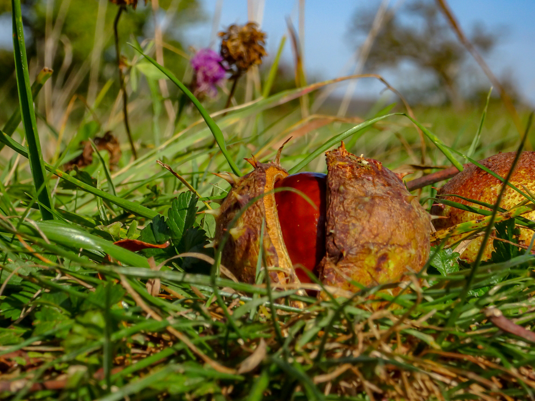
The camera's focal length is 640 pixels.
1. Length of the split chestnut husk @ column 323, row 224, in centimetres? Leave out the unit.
5.6
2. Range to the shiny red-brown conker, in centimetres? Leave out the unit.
17.2
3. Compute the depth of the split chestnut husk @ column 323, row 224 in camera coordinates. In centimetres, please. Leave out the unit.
17.2
